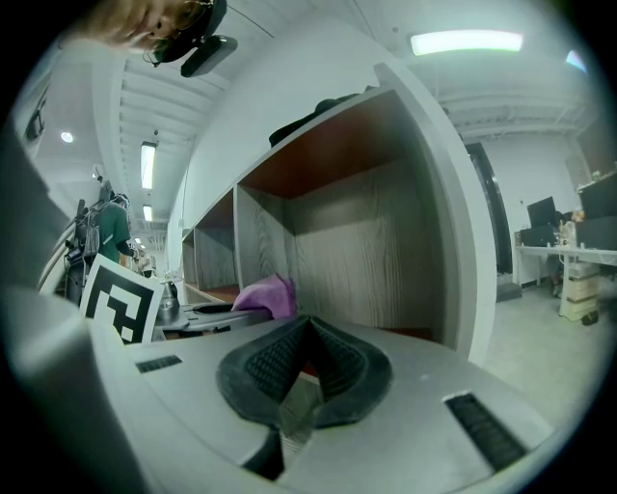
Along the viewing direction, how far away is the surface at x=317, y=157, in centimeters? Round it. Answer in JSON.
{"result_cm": 19}
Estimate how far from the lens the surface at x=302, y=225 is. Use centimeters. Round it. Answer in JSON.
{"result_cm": 31}
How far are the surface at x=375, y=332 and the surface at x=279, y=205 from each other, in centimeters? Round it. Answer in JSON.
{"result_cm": 28}
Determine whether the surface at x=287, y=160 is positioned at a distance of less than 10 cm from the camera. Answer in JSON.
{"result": false}
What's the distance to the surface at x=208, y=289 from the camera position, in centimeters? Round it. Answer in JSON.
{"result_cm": 39}
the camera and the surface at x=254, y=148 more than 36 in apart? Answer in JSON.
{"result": false}
